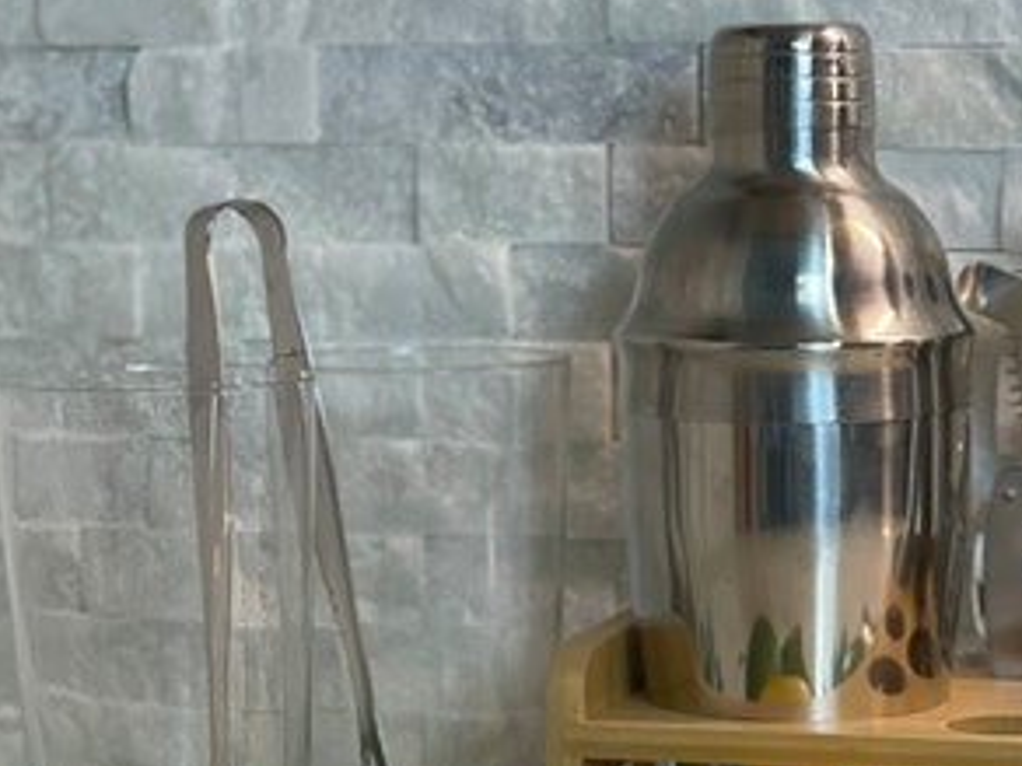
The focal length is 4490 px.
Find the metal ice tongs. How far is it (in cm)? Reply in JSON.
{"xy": [327, 536], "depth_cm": 107.9}
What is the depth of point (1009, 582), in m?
1.196
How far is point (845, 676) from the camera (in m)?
1.124
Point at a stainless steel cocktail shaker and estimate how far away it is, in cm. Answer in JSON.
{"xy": [792, 403], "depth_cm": 110.9}
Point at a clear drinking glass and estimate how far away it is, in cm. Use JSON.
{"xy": [446, 617], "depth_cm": 110.7}
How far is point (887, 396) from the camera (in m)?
1.115
